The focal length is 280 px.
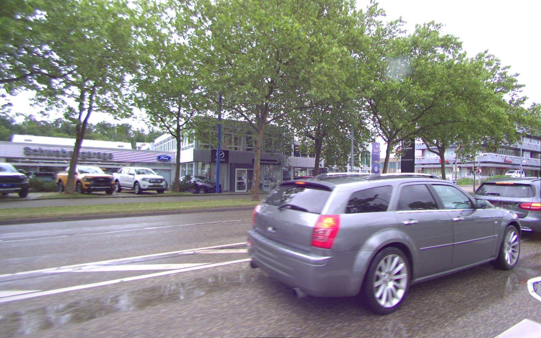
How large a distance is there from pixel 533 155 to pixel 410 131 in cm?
8518

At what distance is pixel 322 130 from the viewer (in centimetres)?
2551

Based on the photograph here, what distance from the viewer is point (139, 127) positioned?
1497 centimetres

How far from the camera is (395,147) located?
106ft

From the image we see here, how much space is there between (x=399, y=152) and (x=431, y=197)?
31703mm

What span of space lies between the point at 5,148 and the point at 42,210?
21473 mm

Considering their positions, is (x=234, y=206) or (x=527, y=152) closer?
(x=234, y=206)

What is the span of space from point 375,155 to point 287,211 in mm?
43601

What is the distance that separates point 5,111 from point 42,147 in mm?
14541

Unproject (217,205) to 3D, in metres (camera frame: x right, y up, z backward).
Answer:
(-2.56, -1.53, -12.95)

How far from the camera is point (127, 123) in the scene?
1529 cm

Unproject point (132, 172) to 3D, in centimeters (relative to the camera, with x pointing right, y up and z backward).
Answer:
(-965, -10, -1908)

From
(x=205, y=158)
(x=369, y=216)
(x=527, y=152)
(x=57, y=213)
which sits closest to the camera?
(x=369, y=216)

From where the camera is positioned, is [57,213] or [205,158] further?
[205,158]

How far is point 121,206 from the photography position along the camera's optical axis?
38.2ft

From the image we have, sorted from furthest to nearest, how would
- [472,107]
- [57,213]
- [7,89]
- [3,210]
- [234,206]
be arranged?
[472,107] → [7,89] → [234,206] → [57,213] → [3,210]

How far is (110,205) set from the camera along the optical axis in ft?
40.0

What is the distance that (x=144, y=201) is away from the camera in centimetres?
1362

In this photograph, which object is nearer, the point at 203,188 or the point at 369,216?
the point at 369,216

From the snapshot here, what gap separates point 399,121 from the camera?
17.1 meters

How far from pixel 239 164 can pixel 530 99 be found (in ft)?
87.0

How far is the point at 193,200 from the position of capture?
14916mm

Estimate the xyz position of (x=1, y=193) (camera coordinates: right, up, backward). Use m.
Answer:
(-6.68, -0.53, -6.83)
